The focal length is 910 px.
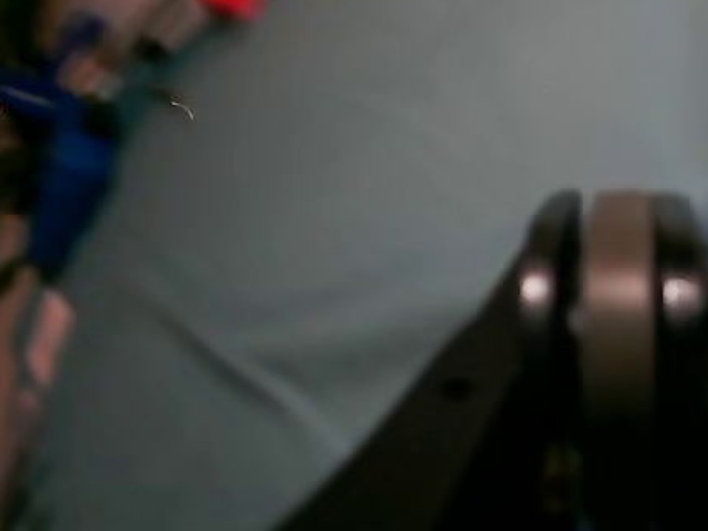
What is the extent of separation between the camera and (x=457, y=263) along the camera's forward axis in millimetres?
375

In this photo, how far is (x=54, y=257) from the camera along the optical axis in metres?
0.910

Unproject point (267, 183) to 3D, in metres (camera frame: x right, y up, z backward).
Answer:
(-0.044, 0.047, -0.565)

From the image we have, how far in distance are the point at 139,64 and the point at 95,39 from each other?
10.1 cm

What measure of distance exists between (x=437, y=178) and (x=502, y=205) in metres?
0.053

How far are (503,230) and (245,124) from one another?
1.001 feet

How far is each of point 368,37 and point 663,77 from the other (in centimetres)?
23.6

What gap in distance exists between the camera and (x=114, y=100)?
910 millimetres

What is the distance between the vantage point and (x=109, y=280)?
2.518 ft

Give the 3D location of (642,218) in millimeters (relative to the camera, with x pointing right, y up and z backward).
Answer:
(30, 5, -93)

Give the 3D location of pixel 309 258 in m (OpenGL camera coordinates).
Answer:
(-0.019, 0.003, -0.491)

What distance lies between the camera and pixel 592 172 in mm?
319

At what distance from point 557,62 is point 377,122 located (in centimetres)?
13.4

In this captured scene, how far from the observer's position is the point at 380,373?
402mm

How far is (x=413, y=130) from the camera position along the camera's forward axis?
437 millimetres

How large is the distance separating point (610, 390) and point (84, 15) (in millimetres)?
963

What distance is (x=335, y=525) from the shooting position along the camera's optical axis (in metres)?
0.068

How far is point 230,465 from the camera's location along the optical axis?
50.5 centimetres
